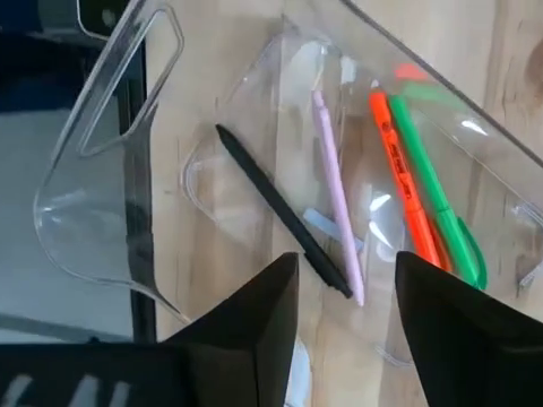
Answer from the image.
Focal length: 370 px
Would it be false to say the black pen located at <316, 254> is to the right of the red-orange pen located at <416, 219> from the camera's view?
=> yes
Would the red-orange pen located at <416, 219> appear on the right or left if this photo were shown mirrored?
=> left
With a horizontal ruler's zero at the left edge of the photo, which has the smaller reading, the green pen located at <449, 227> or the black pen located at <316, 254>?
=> the black pen
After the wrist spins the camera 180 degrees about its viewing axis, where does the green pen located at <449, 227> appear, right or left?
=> left
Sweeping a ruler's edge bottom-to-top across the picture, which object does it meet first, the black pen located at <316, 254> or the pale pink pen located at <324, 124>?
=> the black pen
